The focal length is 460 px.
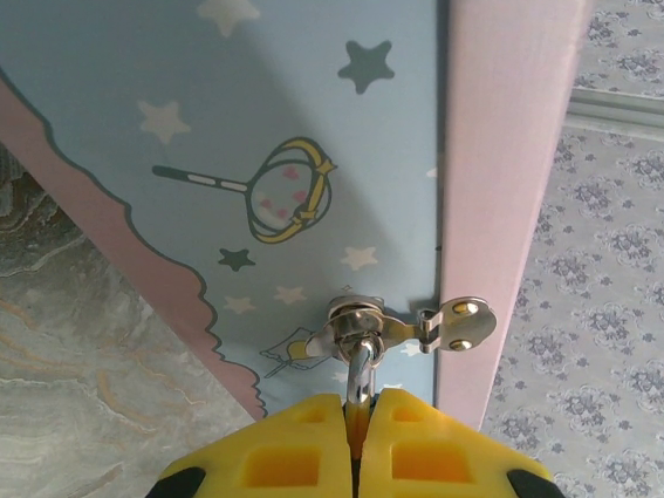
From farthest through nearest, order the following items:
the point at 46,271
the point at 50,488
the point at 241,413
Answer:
the point at 241,413 → the point at 50,488 → the point at 46,271

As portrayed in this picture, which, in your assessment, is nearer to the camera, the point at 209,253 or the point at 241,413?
the point at 209,253

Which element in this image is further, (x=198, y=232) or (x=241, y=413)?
(x=241, y=413)

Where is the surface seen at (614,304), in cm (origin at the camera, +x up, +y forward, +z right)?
(-7.5, 60.6, 38.3)

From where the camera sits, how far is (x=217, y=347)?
0.333 feet

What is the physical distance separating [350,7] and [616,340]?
2.233ft

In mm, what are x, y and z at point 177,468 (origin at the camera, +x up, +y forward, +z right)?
(-30, 64, -21)

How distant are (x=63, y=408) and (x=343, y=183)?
0.477 feet

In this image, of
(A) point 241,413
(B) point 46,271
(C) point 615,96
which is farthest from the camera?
(C) point 615,96

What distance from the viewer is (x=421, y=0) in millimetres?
45

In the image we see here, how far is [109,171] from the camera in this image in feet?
0.208

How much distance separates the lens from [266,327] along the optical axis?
9.5 cm

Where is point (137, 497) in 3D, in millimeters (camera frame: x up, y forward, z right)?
(-110, 204, -86)

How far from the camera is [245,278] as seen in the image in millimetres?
82

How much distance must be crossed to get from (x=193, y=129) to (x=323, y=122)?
0.65 inches

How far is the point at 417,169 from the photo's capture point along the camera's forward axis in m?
0.061

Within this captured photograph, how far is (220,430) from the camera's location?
9.81 inches

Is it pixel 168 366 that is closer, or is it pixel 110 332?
pixel 110 332

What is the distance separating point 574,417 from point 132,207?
663mm

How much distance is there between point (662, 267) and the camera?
59.7 centimetres

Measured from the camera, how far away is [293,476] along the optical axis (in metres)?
0.072

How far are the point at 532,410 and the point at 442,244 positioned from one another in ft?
2.058

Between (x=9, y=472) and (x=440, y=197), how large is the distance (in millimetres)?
162
